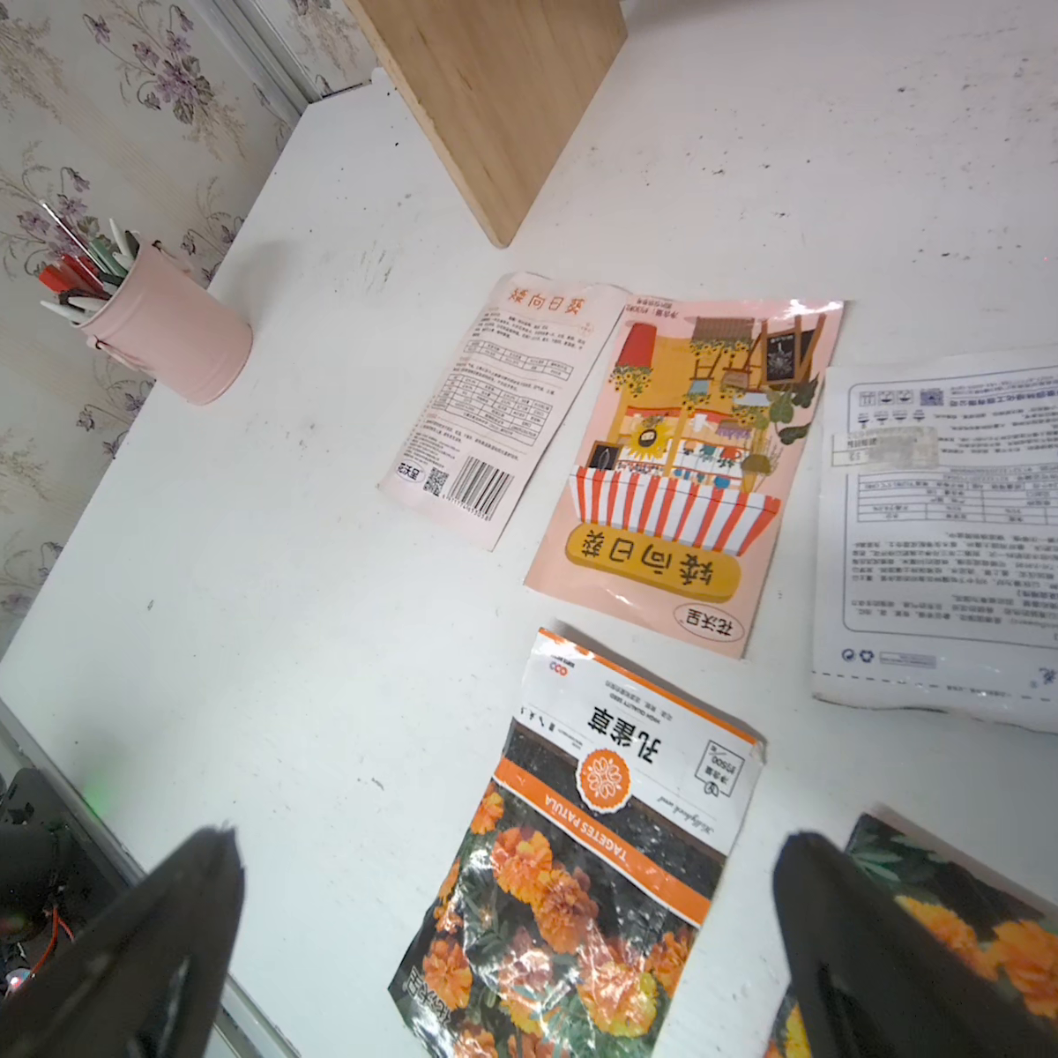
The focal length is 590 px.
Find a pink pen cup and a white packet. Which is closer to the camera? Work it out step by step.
Pink pen cup: at (162, 328), depth ≈ 50.6 cm
White packet: at (532, 343), depth ≈ 38.8 cm
Compare the depths: 38.8 < 50.6
Closer to the camera: white packet
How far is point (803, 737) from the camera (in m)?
0.23
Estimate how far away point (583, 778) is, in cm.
26.8
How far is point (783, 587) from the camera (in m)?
0.26
